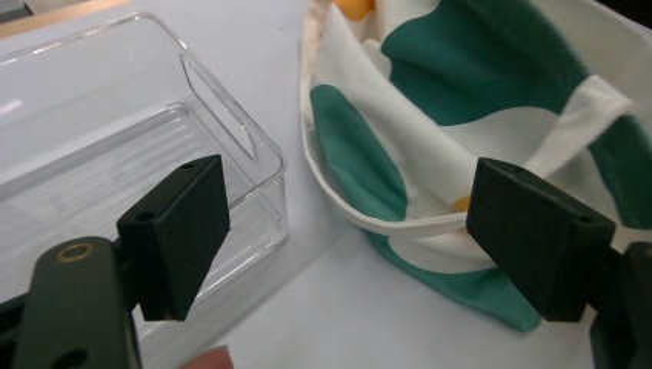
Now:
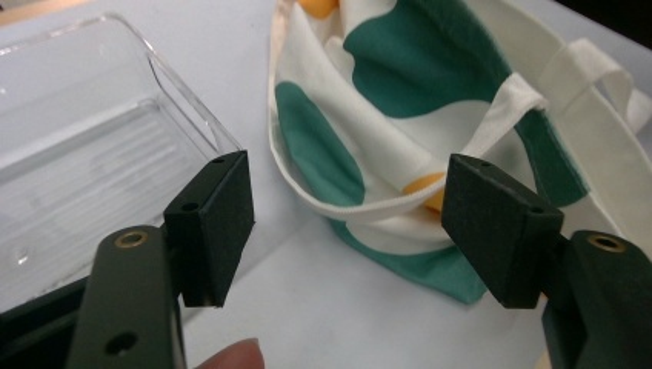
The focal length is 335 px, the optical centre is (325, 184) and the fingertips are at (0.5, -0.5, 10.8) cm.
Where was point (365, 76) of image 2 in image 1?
[404, 80]
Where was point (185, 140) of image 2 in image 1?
[215, 146]
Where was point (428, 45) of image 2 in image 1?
[475, 47]
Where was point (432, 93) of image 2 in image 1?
[480, 98]
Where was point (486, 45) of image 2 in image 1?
[553, 44]
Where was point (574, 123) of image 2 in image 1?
out of view
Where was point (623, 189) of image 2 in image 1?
out of view
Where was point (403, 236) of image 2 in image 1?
[451, 253]
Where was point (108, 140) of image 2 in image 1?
[133, 145]
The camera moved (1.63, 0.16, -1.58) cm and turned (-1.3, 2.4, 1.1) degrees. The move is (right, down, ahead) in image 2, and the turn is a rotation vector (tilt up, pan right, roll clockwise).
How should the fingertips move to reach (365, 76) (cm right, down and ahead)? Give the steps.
Match in image 1: (404, 80)
Lens distortion: small
Corrected for the turn = (404, 80) rotated by (1.3, -2.4, -1.1) degrees = (388, 71)
Parallax in x = 388 - 365 = 23 px
Pixels from centre = 388 - 325 = 63 px
Depth = (focal length × move right - pixels from centre × move ahead) / parallax = (335 × 1.63 - 63 × (-1.58)) / 23 = (546.05 - (-99.54)) / 23 = 645.59 / 23 = 28.1 cm
Right of the camera ≈ 3.3 cm
Down from the camera ≈ -9.2 cm
Offset = (right, down, depth) - fingertips = (3.3, -9.2, 28.1) - (0.5, -0.5, 10.8) = (2.8, -8.7, 17.3) cm
Between the fingers? no
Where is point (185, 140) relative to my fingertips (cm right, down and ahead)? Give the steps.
Match in image 1: (215, 146)
Lens distortion: small, but the shift is too small to rely on once the turn is undone
Depth by eye ≈ 26.5 cm
Right of the camera = (x - centre x) × depth / focal length = (185 - 325) × 26.5 / 335 = -11.1 cm
Down from the camera = (y - centre y) × depth / focal length = (140 - 184) × 26.5 / 335 = -3.5 cm
Offset = (right, down, depth) - fingertips = (-11.1, -3.5, 26.5) - (0.5, -0.5, 10.8) = (-11.6, -3.0, 15.7) cm
Between the fingers? no
